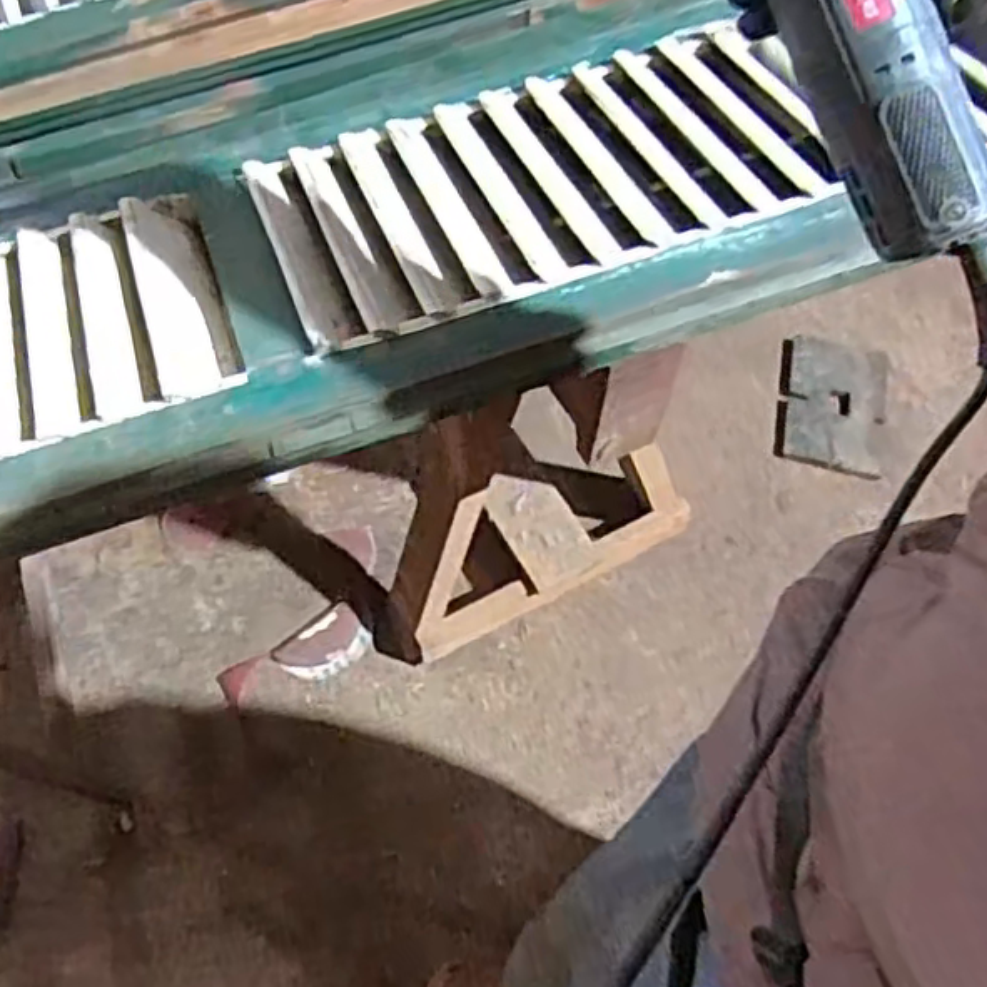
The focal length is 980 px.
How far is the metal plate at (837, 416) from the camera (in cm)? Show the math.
Edge pixels: (830, 341), (830, 471)
Actual size ~ 20.9 cm
Apparent size = 471 - 341 = 130 px
Depth = focal length * actual size / apparent size = 980 * 20.9 / 130 = 157.6 cm
